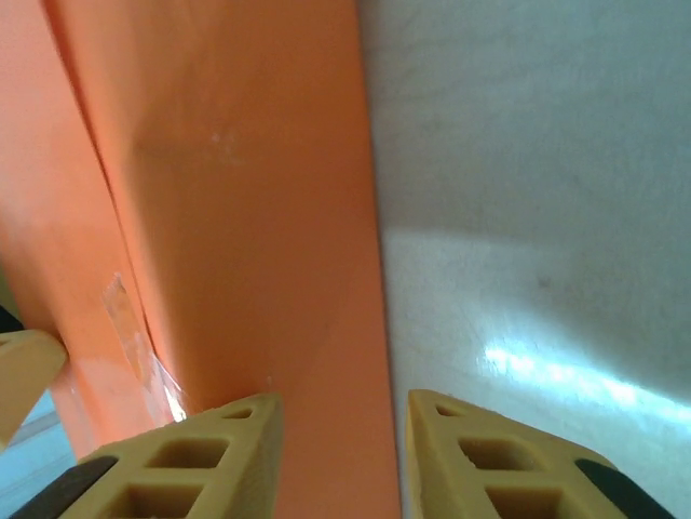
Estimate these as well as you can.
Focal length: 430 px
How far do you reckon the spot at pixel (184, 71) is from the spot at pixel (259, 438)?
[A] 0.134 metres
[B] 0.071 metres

B

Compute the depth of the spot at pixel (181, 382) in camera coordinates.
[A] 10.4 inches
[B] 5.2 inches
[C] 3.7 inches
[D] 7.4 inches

C

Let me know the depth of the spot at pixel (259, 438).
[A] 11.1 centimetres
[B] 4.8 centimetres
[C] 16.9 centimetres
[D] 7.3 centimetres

D

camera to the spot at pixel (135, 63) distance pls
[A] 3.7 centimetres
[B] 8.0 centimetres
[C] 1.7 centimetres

B

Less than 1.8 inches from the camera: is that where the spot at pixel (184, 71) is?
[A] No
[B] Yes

A

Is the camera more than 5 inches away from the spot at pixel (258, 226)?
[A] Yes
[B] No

B

